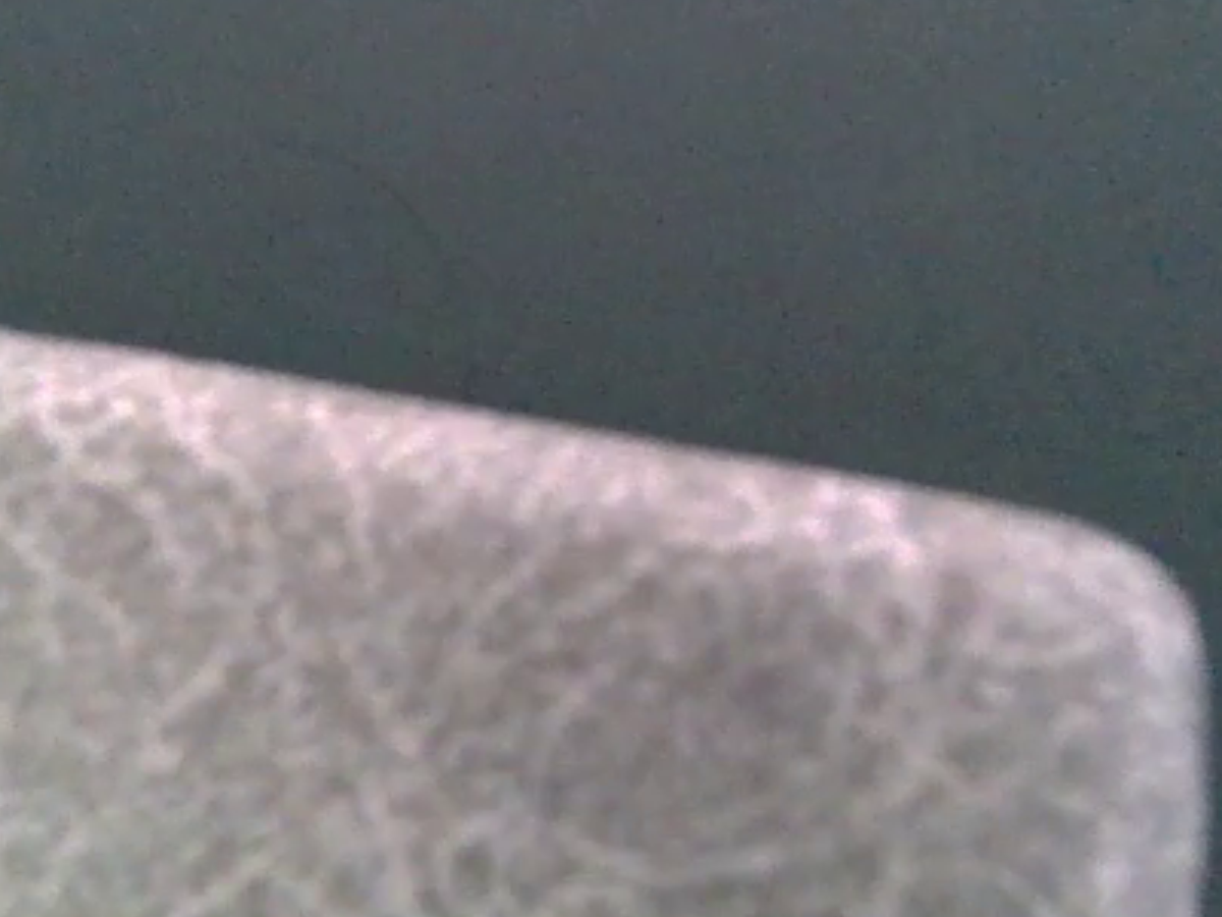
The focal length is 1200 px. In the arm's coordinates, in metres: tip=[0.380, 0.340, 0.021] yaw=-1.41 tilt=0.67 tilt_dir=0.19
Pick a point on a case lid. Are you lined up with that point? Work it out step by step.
Case lid: pixel (392, 722)
Spot straight below the gripper: (532, 863)
Gap right in the image ≈ -0.002 m
Gap up in the image ≈ 0.011 m
Image right, in the arm's axes = (cos(yaw), sin(yaw)) = (cos(-1.41), sin(-1.41)) = (0.160, -0.987)
Image up, in the arm's axes = (-sin(yaw), cos(yaw)) = (0.987, 0.160)
Move = gap right × image right + gap up × image up = -0.002 × (0.160, -0.987) + 0.011 × (0.987, 0.160) = (0.011, 0.004) m
New position = tip + move = (0.380, 0.340) + (0.011, 0.004) = (0.391, 0.344) m
Length of the move = √(0.011² + 0.004²) = 0.012 m
Lined up (within 0.02 m)? 0.012 < 0.02, so yes
